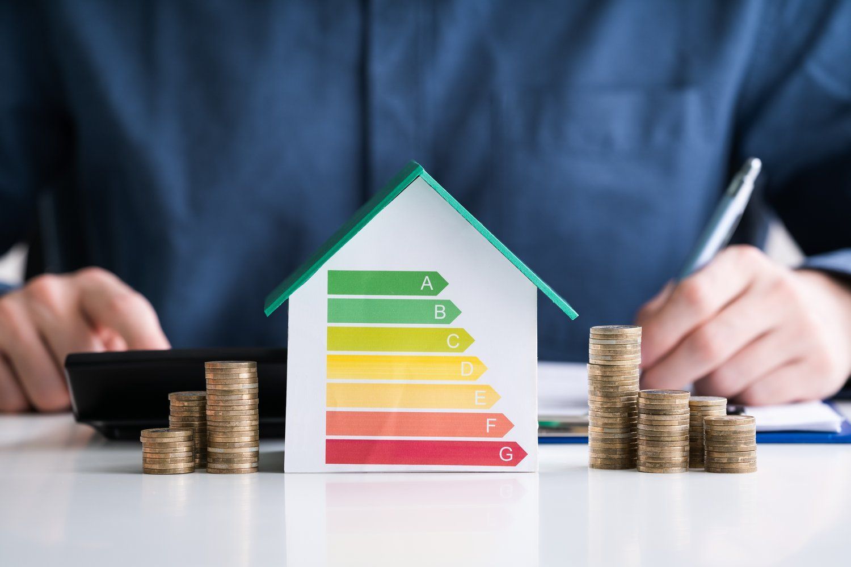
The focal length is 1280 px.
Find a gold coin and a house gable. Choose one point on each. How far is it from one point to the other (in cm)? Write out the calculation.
Gold coin: pixel (169, 444), depth: about 56.5 cm
House gable: pixel (379, 207), depth: about 56.6 cm
Gap across the image: about 14.1 cm
Depth gap = 56.6 - 56.5 = 0.1 cm
Total distance = sqrt(gap across the image^2 + depth gap^2) = sqrt(14.1^2 + 0.1^2) = 14.1 cm
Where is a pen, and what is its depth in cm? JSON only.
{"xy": [724, 218], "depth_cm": 79.7}
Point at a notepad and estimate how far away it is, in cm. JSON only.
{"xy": [796, 417], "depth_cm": 66.6}
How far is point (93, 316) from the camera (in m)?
0.80
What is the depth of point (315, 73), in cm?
103.3
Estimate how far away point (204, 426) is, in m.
0.58
